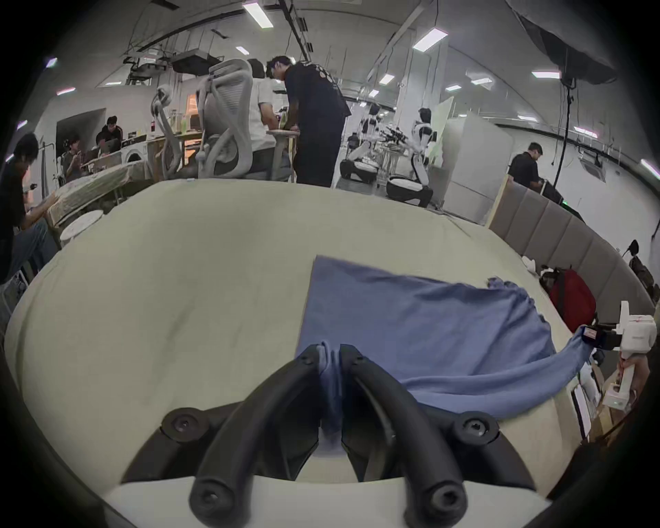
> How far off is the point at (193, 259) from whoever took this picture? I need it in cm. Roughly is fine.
33 centimeters
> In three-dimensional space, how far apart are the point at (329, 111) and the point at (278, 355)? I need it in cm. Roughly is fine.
144 centimeters
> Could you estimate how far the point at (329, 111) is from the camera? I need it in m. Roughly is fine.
1.08 meters
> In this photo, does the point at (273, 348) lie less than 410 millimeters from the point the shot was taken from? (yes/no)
yes
